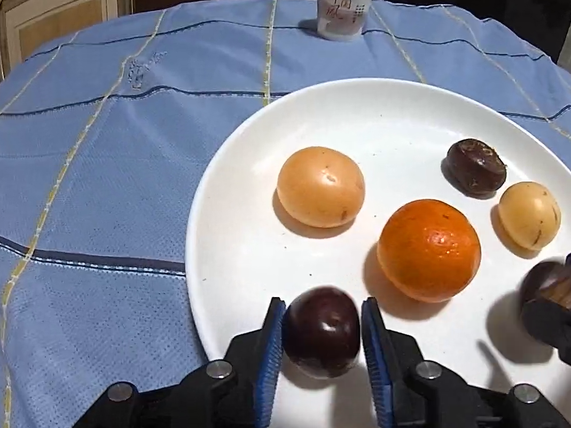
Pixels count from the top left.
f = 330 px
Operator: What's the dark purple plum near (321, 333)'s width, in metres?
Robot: My estimate is 0.026 metres.
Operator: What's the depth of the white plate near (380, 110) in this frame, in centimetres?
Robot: 21.6 centimetres, roughly.
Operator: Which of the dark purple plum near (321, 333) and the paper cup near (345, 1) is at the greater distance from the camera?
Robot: The more distant is the paper cup.
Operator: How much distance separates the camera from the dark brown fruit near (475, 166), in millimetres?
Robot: It's 188 millimetres away.
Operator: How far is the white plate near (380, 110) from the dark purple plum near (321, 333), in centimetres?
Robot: Around 16.8 centimetres.
